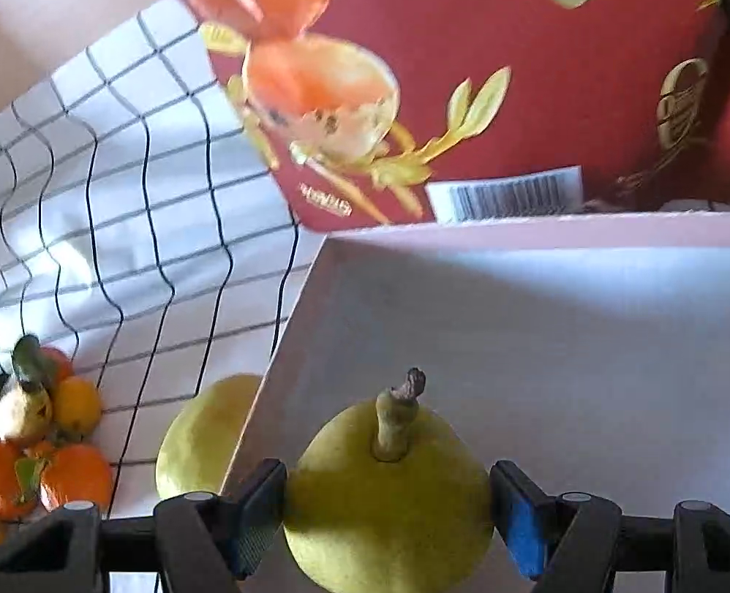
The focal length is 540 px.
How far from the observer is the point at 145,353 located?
331 millimetres

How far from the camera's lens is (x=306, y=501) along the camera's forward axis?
11.5cm

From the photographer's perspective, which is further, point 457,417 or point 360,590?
point 457,417

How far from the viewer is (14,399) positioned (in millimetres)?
264

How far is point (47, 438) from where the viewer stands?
0.915 ft

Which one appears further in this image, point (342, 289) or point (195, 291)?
point (195, 291)

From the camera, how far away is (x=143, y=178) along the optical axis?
34.4 cm

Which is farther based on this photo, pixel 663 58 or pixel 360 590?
pixel 663 58

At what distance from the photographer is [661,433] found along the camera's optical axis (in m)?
0.17

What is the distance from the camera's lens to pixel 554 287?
20.1cm

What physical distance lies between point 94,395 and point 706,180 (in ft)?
1.17

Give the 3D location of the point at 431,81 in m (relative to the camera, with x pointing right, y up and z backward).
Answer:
(0.024, 0.082, -0.196)

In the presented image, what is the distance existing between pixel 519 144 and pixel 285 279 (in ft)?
0.54

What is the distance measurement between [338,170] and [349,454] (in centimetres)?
16.8

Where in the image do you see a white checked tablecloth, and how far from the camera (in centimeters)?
(102, 200), 34.6 centimeters

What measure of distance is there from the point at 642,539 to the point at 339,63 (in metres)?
0.19

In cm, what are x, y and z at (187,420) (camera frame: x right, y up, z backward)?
(-7.0, -4.7, -20.3)

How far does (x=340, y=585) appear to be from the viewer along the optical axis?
0.11m
